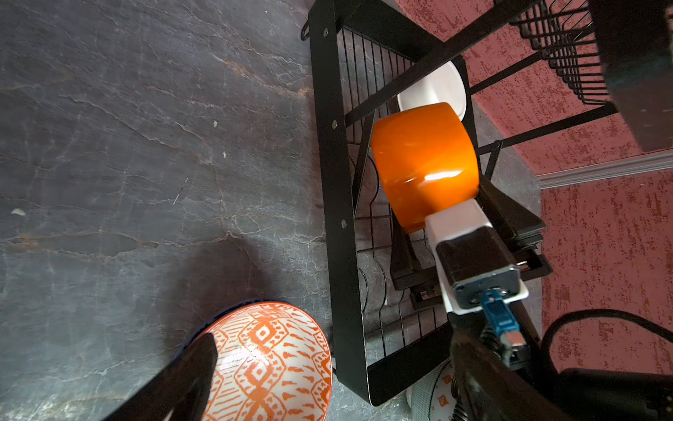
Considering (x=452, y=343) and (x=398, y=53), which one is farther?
(x=398, y=53)

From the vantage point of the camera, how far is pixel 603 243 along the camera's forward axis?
0.641 m

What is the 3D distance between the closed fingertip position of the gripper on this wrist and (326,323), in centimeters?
19.7

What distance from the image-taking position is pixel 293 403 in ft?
0.646

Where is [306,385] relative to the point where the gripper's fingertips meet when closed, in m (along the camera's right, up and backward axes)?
(-0.022, -0.088, -0.104)

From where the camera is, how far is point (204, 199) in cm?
21.9

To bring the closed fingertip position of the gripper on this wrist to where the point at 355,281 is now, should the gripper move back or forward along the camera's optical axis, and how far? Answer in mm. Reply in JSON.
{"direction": "forward", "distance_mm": 127}

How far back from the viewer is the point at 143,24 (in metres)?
0.208

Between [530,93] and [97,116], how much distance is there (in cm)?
75.5

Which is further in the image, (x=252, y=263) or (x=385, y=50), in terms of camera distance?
(x=385, y=50)

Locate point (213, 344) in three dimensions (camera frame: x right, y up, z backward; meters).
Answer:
(-0.048, -0.050, -0.093)

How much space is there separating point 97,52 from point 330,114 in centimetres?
19.6

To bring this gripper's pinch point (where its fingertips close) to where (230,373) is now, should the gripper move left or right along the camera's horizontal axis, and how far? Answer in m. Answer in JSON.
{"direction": "left", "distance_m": 0.083}

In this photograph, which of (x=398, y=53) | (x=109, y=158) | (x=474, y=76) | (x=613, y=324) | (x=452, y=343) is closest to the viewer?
(x=452, y=343)

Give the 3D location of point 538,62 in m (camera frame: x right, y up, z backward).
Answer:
(0.418, 0.279, -0.482)

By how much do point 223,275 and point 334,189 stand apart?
0.132 meters

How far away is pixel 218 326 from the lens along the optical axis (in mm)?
152

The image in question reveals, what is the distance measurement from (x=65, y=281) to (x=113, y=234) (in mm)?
38

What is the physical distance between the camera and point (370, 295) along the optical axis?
1.039ft

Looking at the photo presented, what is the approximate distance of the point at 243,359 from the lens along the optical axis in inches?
7.81

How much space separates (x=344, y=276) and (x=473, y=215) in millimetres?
139

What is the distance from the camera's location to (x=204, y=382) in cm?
8.7

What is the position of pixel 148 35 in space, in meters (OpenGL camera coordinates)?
(-0.164, 0.144, -0.209)

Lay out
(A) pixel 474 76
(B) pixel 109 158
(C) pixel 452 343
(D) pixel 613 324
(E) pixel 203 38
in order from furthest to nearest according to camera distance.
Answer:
(D) pixel 613 324 → (A) pixel 474 76 → (E) pixel 203 38 → (B) pixel 109 158 → (C) pixel 452 343

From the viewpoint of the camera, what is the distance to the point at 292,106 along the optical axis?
0.925ft

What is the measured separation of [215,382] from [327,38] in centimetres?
31.4
